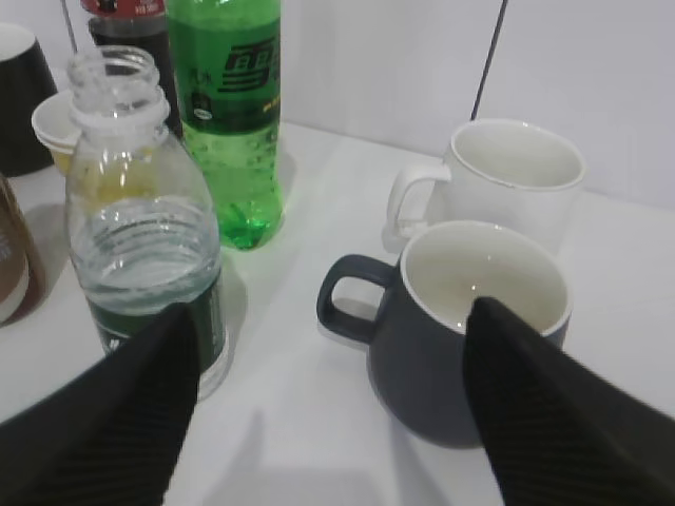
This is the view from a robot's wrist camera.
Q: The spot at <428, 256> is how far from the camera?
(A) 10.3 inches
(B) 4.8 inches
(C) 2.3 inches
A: (A) 10.3 inches
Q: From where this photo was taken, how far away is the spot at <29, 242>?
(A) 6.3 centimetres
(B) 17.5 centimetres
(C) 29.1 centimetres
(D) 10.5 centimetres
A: (C) 29.1 centimetres
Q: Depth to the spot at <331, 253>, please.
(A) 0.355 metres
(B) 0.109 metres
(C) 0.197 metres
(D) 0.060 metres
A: (A) 0.355 metres
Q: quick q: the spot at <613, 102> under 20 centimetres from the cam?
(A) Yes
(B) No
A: (B) No
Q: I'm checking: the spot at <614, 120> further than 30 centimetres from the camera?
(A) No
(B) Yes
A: (B) Yes
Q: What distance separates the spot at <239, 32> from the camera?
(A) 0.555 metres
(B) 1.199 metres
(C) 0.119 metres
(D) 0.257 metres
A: (D) 0.257 metres
